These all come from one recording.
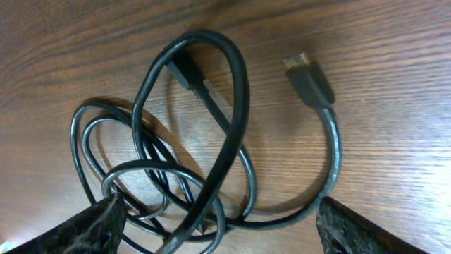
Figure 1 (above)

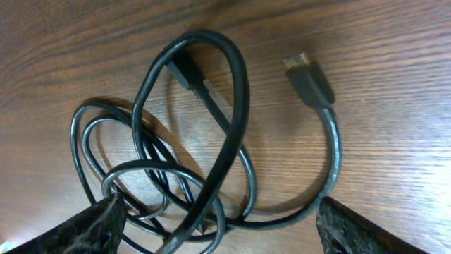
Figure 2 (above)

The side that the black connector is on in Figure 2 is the right.
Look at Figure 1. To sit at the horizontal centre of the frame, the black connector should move left.
